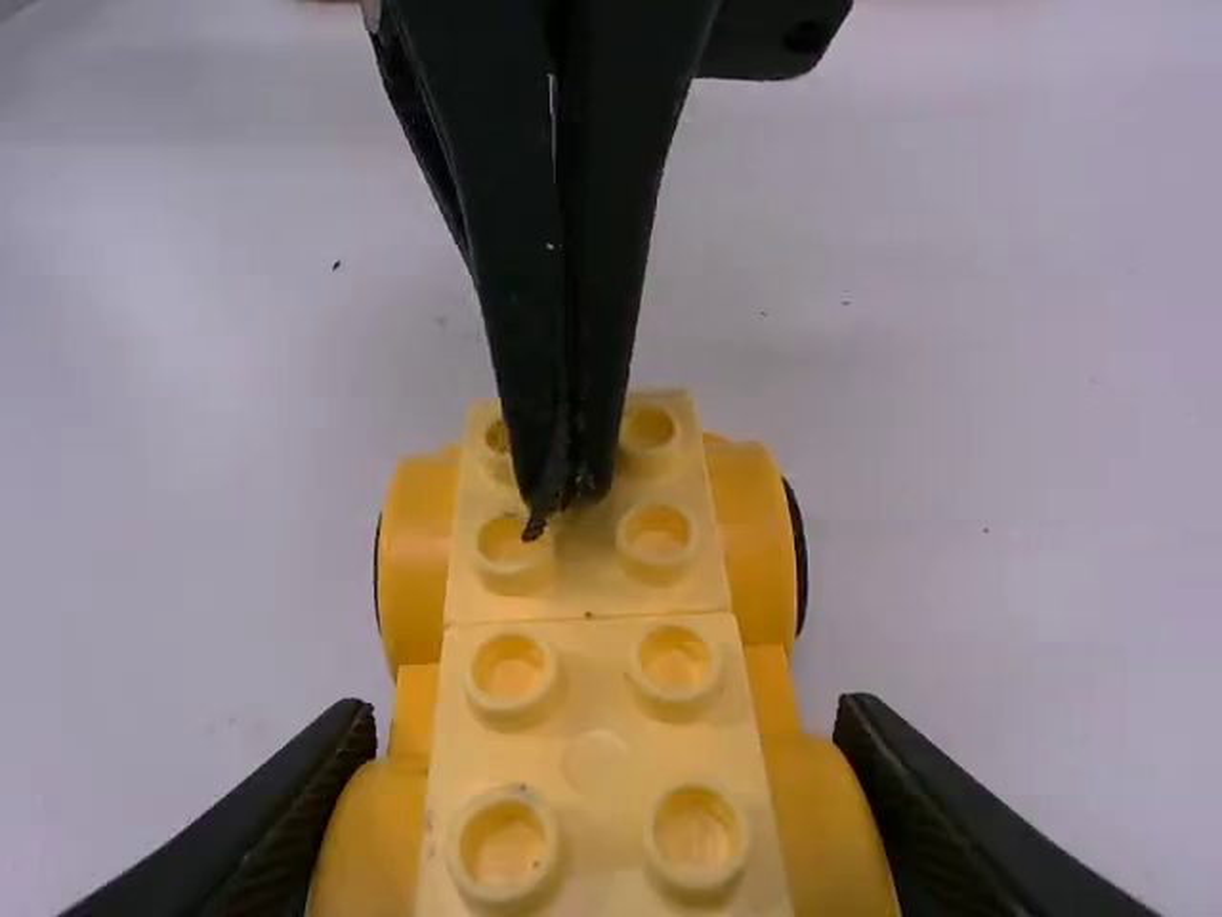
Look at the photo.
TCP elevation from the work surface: 0.7 inches.
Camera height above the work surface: 4.4 inches.
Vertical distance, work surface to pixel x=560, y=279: 2.7 inches.
